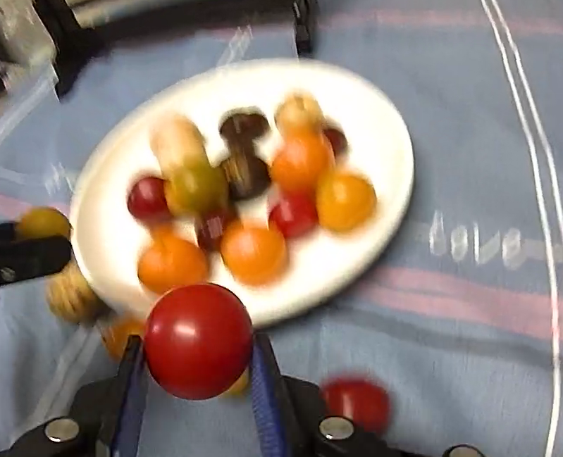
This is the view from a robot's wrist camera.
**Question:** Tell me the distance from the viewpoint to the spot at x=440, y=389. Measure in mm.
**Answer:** About 209 millimeters from the camera.

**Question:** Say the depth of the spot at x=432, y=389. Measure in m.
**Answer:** The spot at x=432, y=389 sits about 0.210 meters away.

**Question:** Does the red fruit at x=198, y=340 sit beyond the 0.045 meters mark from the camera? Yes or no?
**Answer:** Yes

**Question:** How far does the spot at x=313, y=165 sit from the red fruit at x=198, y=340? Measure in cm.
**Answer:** About 19.0 centimeters.

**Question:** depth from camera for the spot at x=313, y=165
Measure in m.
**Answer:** It's roughly 0.278 meters from the lens.

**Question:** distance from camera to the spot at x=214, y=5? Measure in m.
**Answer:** The spot at x=214, y=5 sits about 0.483 meters away.

